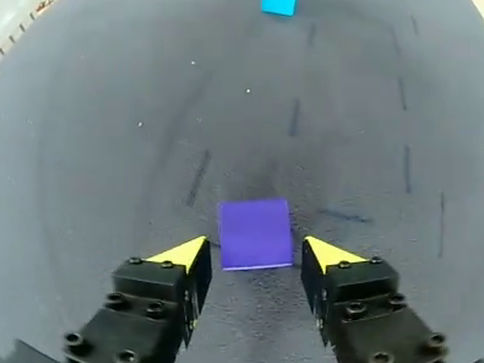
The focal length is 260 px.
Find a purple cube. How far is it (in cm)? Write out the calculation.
Position in the image: (255, 232)
Edges: (220, 237), (291, 232)
Span in pixels = √((291 − 220)² + (237 − 232)²) = 71 px
Actual span ≈ 2.8 cm
Depth = focal length × actual span ÷ span in pixels = 260 × 2.8 ÷ 71 = 10.3 cm
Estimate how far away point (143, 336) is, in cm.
4.5
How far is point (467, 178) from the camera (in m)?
0.15
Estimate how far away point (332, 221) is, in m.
0.14
